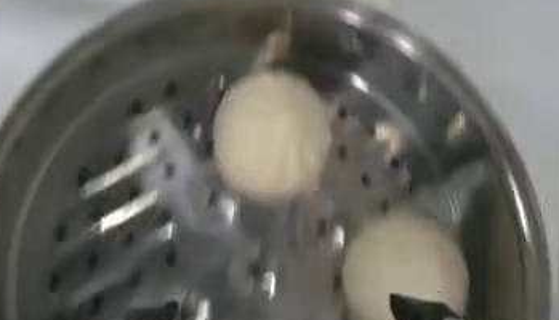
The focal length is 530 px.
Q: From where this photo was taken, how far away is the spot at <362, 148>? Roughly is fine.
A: 0.35 meters
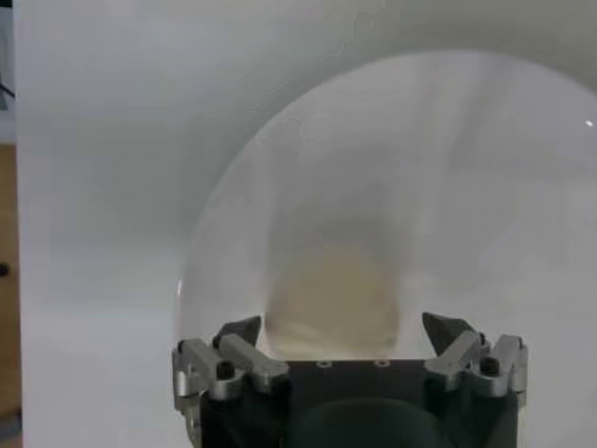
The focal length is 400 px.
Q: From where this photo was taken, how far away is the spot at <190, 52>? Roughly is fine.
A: 0.23 meters
